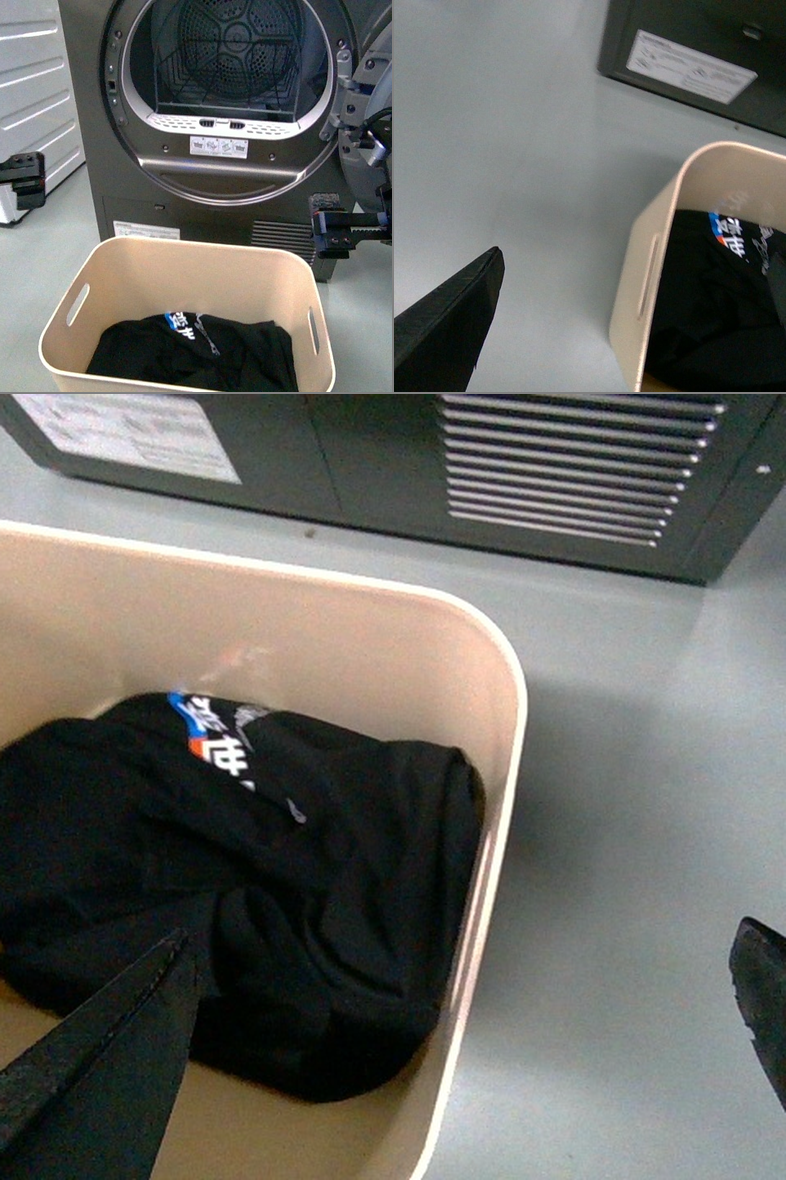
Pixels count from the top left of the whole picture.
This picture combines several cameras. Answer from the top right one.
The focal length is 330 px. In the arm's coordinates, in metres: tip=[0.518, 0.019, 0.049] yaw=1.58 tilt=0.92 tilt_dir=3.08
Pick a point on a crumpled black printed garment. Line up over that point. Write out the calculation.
Crumpled black printed garment: pixel (702, 310)
Spot straight below the gripper: (580, 317)
Gap right in the picture ≈ 0.152 m
Gap up in the picture ≈ 0.009 m
Picture right, in the arm's axes = (cos(yaw), sin(yaw)) = (cos(1.58), sin(1.58)) = (-0.009, 1.000)
Picture up, in the arm's axes = (-sin(yaw), cos(yaw)) = (-1.000, -0.009)
Move = gap right × picture right + gap up × picture up = 0.152 × (-0.009, 1.000) + 0.009 × (-1.000, -0.009) = (-0.010, 0.152) m
New position = tip + move = (0.518, 0.019) + (-0.010, 0.152) = (0.508, 0.171) m
Distance to move = √((-0.010)² + 0.152²) = 0.152 m
Lined up already (within 0.02 m)? 0.152 ≥ 0.02, so no
